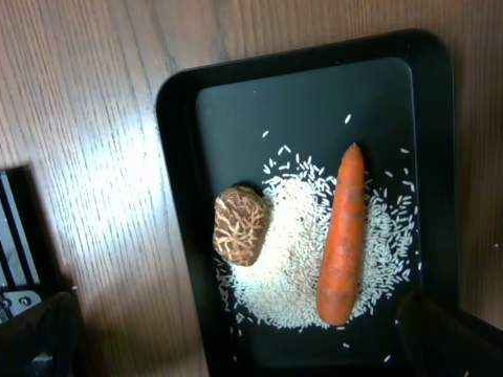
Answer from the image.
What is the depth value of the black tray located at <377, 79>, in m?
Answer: 0.239 m
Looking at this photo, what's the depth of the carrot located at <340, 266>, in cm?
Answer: 25.1 cm
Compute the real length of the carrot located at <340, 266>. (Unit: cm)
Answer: 12.9 cm
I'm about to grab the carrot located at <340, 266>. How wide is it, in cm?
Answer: 2.4 cm
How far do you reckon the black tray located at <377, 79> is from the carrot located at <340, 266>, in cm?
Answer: 13.7 cm
